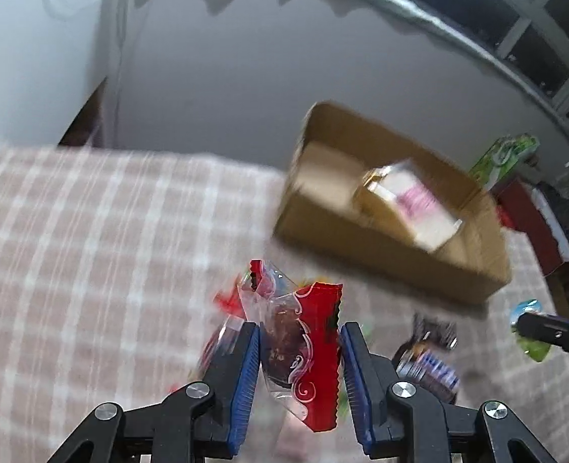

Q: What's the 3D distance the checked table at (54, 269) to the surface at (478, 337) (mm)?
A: 424 millimetres.
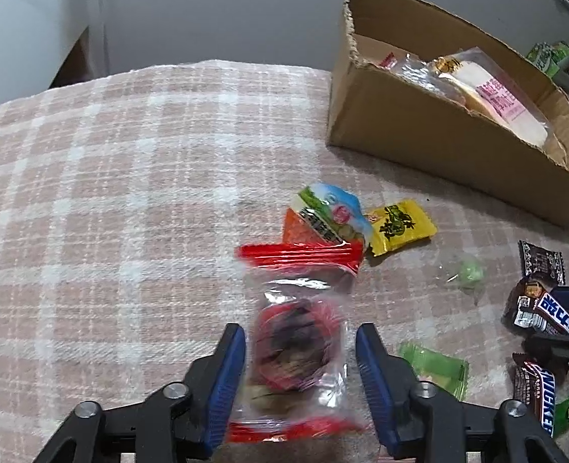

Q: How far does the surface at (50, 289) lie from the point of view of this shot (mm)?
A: 122 millimetres.
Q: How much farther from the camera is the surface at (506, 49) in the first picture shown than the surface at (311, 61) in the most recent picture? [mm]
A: 498 millimetres.
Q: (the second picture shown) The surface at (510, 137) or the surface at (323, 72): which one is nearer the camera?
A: The surface at (510, 137).
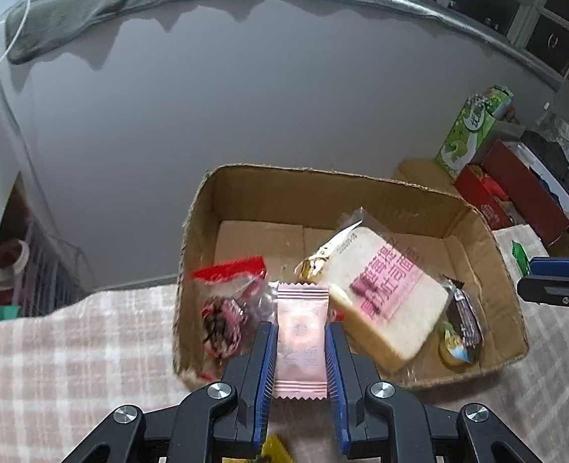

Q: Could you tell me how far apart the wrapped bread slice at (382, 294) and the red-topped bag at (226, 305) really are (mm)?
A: 110 millimetres.
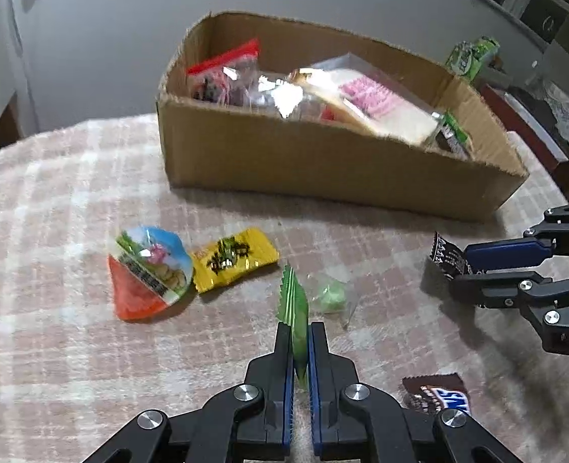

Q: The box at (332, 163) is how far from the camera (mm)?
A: 167 millimetres.
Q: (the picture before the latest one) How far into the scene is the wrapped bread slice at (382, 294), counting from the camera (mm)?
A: 212 millimetres.
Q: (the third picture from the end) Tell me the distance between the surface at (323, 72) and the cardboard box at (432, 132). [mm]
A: 111 millimetres.
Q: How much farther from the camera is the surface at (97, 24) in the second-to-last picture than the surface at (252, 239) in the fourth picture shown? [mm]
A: 179 millimetres.
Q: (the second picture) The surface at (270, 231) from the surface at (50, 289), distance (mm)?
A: 119 millimetres.
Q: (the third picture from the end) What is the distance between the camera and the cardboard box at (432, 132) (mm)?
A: 152 millimetres.
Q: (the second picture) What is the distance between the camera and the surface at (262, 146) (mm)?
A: 176 millimetres.
